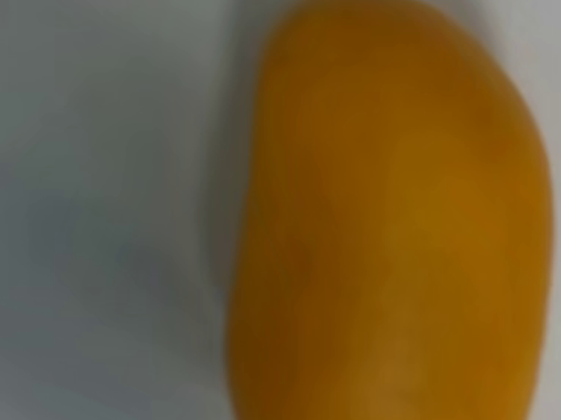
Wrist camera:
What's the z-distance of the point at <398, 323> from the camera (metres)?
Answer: 0.166
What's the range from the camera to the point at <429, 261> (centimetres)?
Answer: 16.5
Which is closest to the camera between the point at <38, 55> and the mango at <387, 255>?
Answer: mango at <387, 255>
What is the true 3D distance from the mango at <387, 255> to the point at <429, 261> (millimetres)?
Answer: 7
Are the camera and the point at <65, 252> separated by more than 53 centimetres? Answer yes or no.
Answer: no
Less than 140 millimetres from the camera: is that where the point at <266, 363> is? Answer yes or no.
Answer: no
